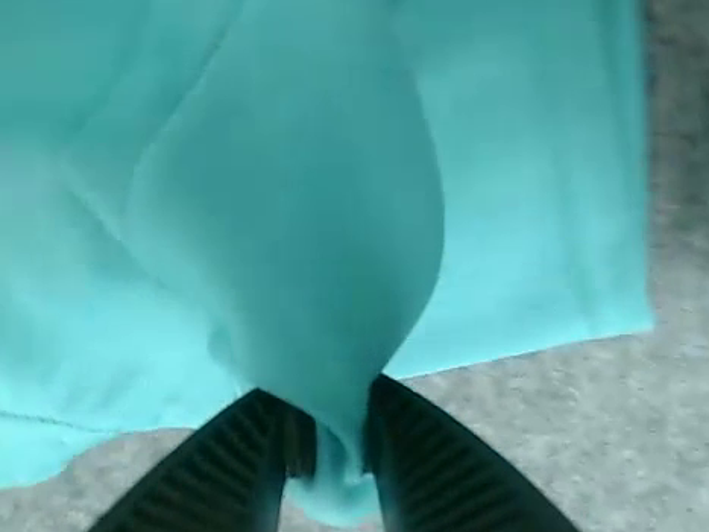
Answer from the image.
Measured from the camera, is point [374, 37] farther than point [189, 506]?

Yes

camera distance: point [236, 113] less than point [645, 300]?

Yes

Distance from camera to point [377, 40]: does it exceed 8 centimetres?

Yes

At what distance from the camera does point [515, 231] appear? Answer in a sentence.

It's about 18.0 centimetres away.

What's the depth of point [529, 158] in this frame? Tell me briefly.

Estimated at 17.3 centimetres.

